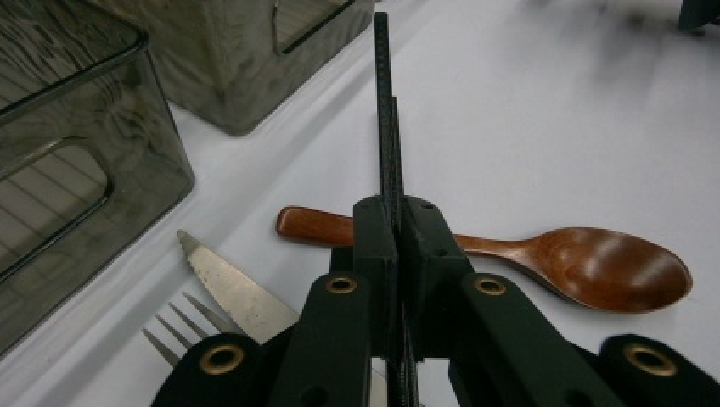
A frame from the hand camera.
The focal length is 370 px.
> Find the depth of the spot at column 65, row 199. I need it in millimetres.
The camera is separated from the spot at column 65, row 199 by 165 mm.
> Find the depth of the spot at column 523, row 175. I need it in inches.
Along the camera's viewing axis, the spot at column 523, row 175 is 8.2 in out.
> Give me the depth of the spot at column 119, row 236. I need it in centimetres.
From the lens, the spot at column 119, row 236 is about 15.0 cm away.
